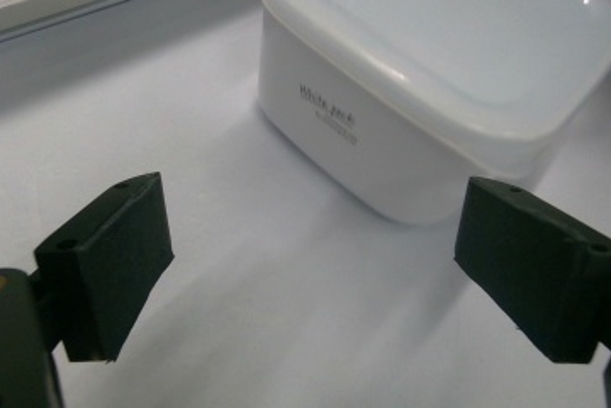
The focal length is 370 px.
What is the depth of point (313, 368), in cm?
12.2
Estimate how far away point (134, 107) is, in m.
0.166
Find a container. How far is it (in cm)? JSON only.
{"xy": [425, 94], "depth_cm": 10.9}
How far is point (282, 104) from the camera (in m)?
0.155
